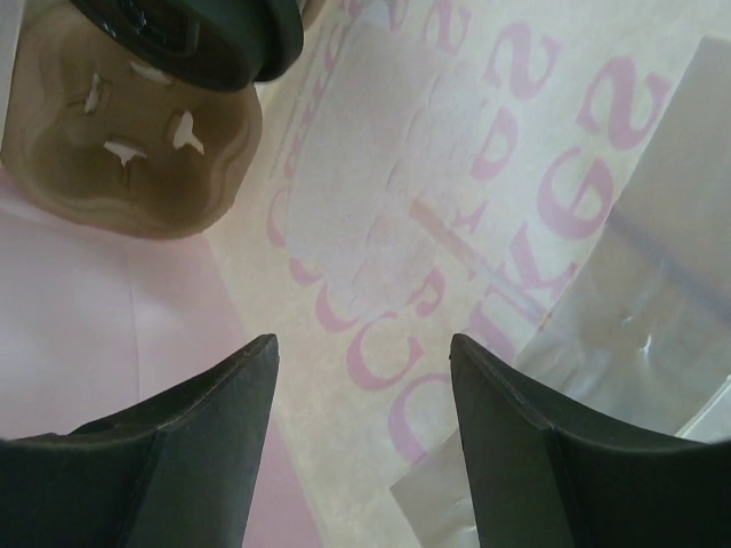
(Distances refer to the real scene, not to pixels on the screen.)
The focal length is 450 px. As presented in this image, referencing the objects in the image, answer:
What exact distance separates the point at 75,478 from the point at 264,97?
0.292 metres

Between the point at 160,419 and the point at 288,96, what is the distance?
0.282 m

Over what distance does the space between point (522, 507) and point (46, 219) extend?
0.296 metres

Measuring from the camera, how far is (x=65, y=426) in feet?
0.832

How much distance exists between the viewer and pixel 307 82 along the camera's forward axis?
0.313 metres

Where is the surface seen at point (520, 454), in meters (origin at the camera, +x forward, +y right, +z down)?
(0.081, 0.028, 0.032)

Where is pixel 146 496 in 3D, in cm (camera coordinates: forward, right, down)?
(6.3, -3.1, 3.1)

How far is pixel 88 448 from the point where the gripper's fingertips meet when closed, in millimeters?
103

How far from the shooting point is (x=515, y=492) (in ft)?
0.274

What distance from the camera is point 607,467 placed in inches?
2.04

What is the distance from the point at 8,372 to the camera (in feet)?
0.858

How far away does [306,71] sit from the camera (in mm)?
307

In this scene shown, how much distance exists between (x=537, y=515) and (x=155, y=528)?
2.39 inches

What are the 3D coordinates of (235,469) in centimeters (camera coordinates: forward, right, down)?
(10.4, -3.0, 4.4)

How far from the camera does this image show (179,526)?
7.5 centimetres

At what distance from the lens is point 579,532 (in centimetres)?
6.4

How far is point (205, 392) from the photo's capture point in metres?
0.090
